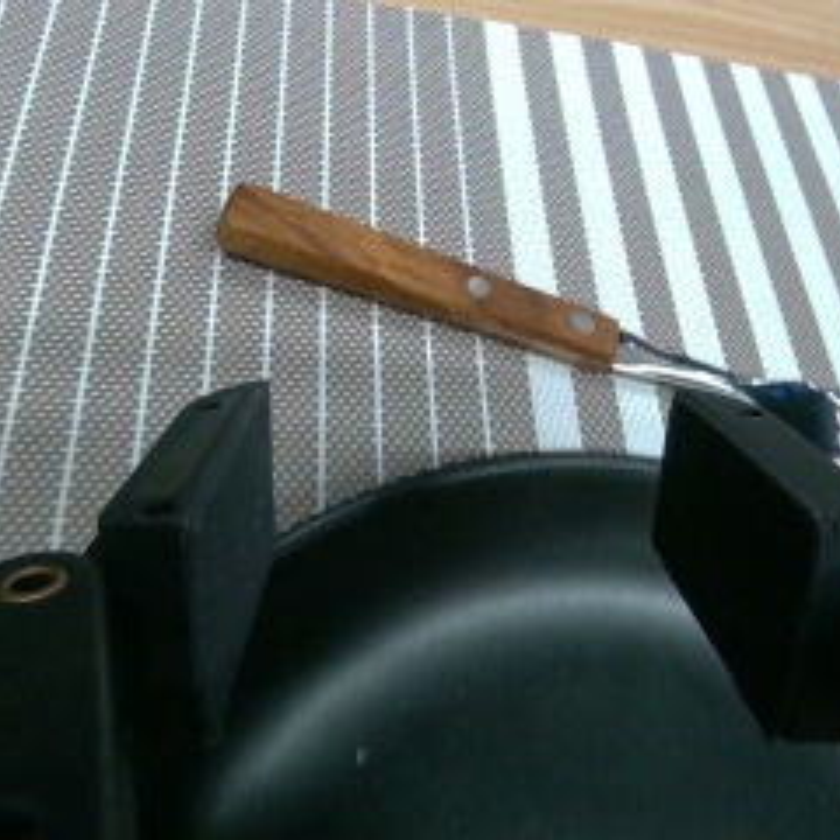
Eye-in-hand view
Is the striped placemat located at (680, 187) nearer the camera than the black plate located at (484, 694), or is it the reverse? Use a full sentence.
Comparing the striped placemat located at (680, 187) with the black plate located at (484, 694), the nearer to the camera is the black plate.
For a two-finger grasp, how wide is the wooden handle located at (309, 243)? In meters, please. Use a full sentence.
The wooden handle located at (309, 243) measures 0.014 meters across.
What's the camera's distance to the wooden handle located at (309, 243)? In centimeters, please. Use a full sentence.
The distance between the lens and the wooden handle located at (309, 243) is 17.5 centimeters.
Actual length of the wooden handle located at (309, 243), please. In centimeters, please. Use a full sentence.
In real life, the wooden handle located at (309, 243) is about 9.9 centimeters long.
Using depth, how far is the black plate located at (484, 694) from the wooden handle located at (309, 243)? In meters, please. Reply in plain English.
Straight-line distance, the black plate located at (484, 694) to the wooden handle located at (309, 243): 0.105 meters.
